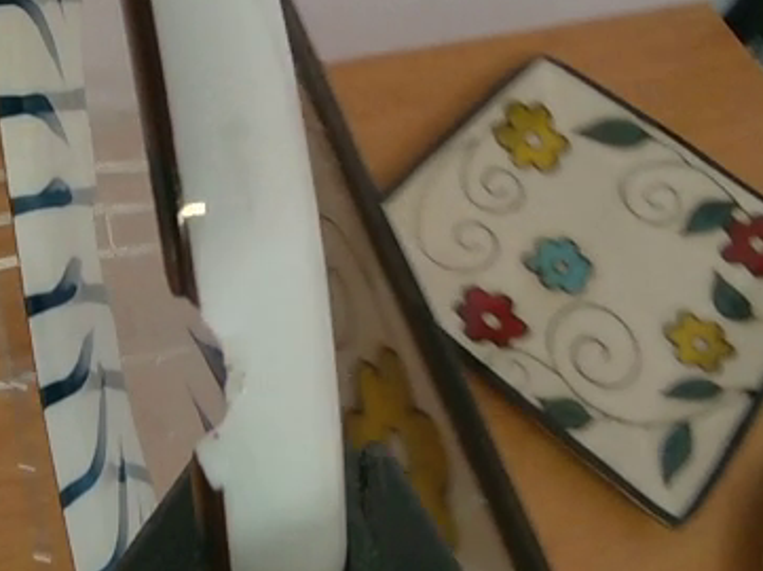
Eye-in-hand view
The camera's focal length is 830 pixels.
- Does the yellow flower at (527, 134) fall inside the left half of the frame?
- No.
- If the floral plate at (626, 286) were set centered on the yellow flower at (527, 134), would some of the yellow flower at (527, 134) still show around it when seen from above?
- No.
